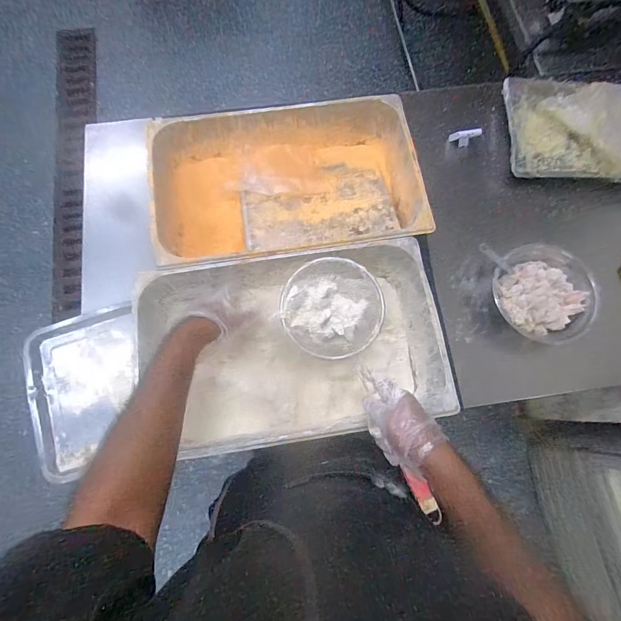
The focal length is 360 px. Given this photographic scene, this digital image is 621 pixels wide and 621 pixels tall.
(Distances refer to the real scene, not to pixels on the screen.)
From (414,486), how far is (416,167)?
1.870ft

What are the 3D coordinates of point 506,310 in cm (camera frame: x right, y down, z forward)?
(40.9, -0.1, 75.2)

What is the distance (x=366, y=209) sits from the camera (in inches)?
30.76

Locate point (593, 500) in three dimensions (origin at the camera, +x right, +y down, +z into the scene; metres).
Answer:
(0.955, 0.643, 1.216)

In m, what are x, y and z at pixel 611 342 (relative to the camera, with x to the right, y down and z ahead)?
(0.927, 0.099, 1.108)

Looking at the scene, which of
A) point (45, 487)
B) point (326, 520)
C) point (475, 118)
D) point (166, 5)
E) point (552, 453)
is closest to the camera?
point (326, 520)

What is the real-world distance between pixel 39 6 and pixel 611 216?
2281 mm

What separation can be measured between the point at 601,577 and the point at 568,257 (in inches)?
45.96

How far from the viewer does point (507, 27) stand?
42.19 inches

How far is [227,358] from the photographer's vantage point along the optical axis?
2.342ft

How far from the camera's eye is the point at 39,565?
10.76 inches

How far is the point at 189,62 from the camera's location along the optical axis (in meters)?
1.921

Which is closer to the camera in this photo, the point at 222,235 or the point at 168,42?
the point at 222,235

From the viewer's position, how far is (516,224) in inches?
35.84

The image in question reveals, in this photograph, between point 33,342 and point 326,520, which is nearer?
point 326,520

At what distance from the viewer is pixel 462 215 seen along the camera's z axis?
0.959 m

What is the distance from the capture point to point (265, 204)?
30.36 inches

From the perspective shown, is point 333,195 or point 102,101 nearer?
point 333,195

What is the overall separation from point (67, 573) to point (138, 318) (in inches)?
15.83

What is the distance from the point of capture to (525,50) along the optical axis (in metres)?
1.063

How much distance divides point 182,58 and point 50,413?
1.965 meters

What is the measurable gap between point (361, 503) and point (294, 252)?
41.4 cm

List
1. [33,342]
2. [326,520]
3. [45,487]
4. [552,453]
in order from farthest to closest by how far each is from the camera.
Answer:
[552,453]
[33,342]
[45,487]
[326,520]
